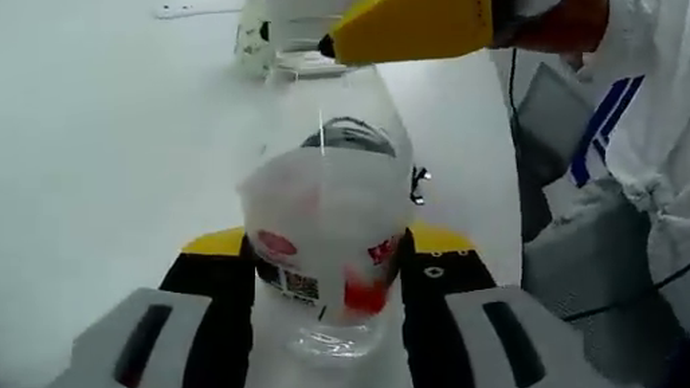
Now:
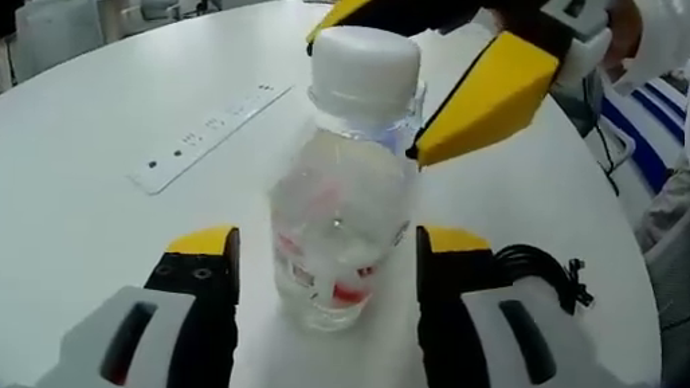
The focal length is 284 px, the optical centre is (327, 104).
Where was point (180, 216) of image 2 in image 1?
[169, 30]
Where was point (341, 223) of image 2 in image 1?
moved
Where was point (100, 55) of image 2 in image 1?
out of view
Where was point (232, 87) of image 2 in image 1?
out of view
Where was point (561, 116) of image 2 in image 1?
[503, 123]
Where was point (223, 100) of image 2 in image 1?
out of view
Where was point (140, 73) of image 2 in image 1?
out of view
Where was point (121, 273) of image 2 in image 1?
[118, 39]
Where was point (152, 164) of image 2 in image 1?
[166, 7]
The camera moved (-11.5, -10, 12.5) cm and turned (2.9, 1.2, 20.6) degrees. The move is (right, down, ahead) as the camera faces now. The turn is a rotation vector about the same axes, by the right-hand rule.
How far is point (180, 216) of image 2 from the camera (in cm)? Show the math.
Same point in image 1: (169, 30)
Lens distortion: too large to triangulate
Depth: about 21.0 cm
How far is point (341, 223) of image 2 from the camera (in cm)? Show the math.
Same point in image 1: it moved, so can't triangulate
Depth: about 8.4 cm
